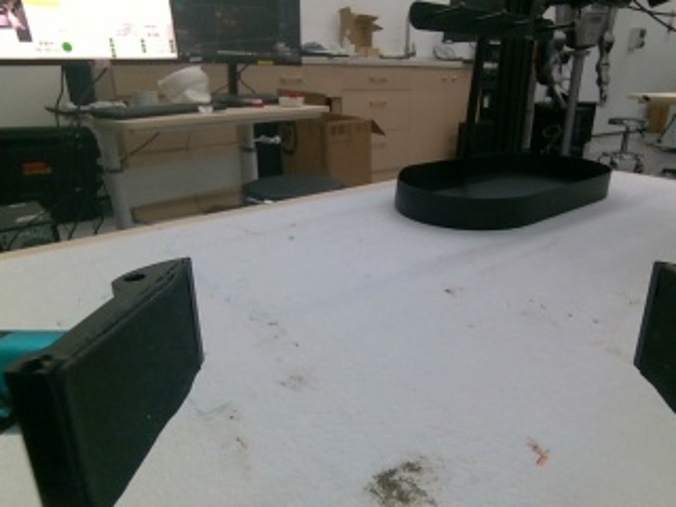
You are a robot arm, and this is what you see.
Operator: Tell me the distance from the viewpoint to the spot at (x=212, y=125). [cm] Tell me briefly.
Robot: Roughly 148 cm from the viewpoint.
Operator: which is deeper the spot at (x=628, y=472) or the spot at (x=379, y=121)
Tell me briefly.
Robot: That's the spot at (x=379, y=121).
Operator: The spot at (x=535, y=273) or the spot at (x=453, y=89), which one's closer? Tell me briefly.
Robot: The spot at (x=535, y=273), by the look of it.
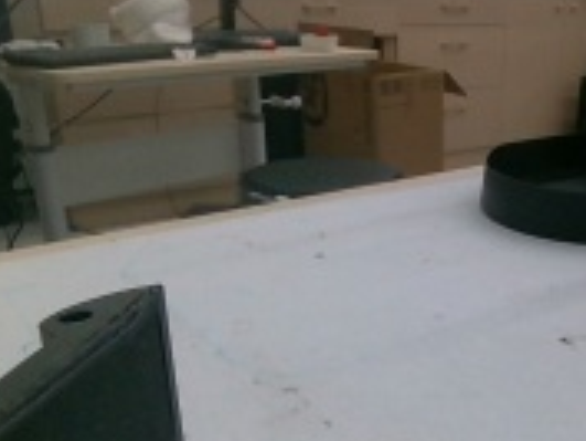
Operator: Tell me the distance from the viewpoint to the spot at (x=167, y=187). [cm] Tell me briefly.
Robot: Roughly 214 cm from the viewpoint.
Operator: which is deeper the spot at (x=263, y=170) or the spot at (x=428, y=58)
Tell me briefly.
Robot: That's the spot at (x=428, y=58).
Operator: The spot at (x=329, y=140) or the spot at (x=180, y=24), which one's closer? Tell me briefly.
Robot: The spot at (x=180, y=24), by the look of it.
